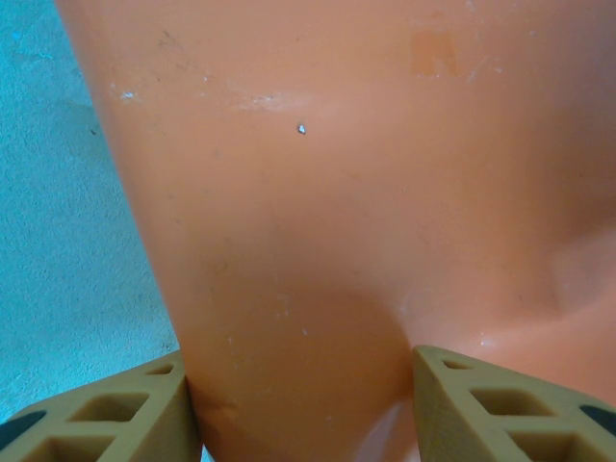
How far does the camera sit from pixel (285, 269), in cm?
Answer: 7.6 cm
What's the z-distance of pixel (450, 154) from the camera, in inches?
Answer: 3.5 in
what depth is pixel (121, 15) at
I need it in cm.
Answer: 6.8 cm
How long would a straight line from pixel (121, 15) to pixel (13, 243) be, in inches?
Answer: 3.8 in
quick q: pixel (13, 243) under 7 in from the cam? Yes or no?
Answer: yes
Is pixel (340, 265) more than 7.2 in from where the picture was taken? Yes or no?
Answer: no
